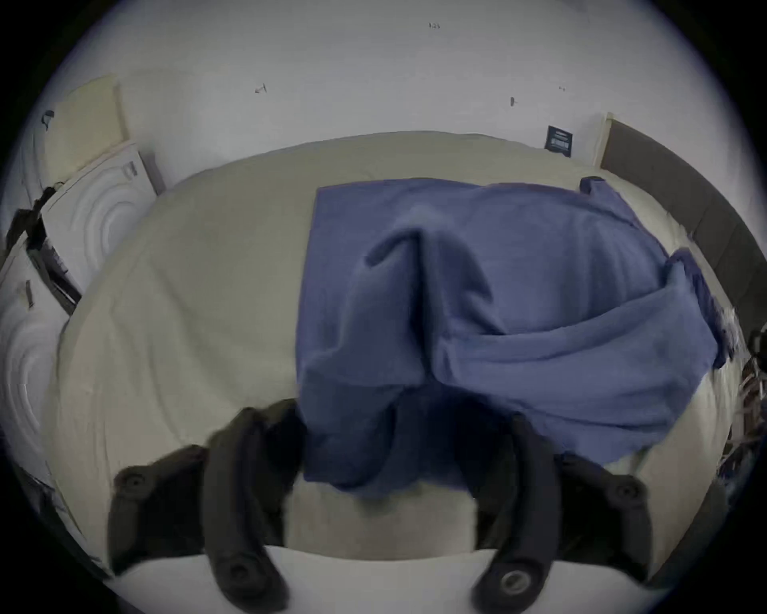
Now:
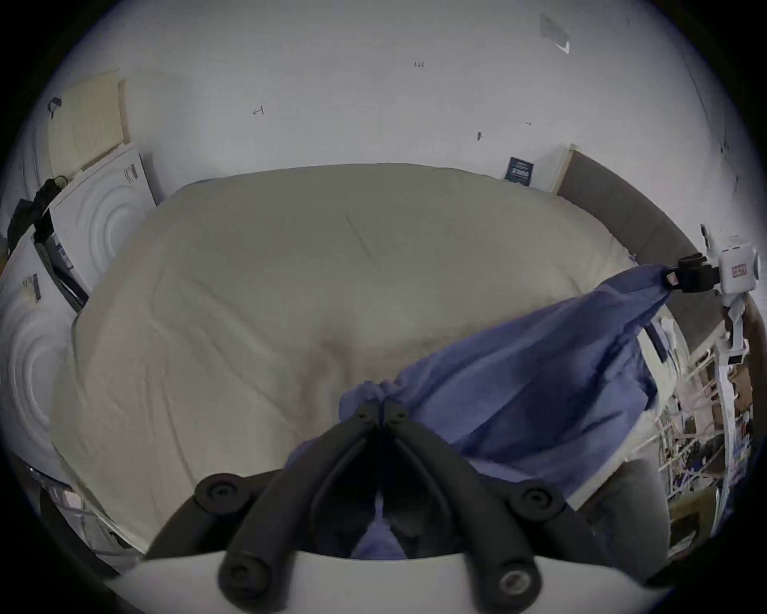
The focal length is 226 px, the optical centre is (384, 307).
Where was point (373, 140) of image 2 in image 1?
[392, 108]
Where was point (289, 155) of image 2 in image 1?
[297, 132]
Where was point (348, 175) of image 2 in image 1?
[366, 142]
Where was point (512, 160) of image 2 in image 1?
[550, 129]
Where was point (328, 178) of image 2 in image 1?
[342, 145]
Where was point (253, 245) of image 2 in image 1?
[232, 219]
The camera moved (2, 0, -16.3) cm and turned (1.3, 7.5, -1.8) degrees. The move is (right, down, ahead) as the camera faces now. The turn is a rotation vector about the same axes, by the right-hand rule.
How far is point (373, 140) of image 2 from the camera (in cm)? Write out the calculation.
In image 1: (392, 108)
Lens distortion: too large to triangulate
Estimated depth ~ 79.5 cm
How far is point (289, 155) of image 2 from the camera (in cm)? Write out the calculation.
In image 1: (297, 132)
Lens distortion: too large to triangulate
Estimated depth ~ 77.7 cm
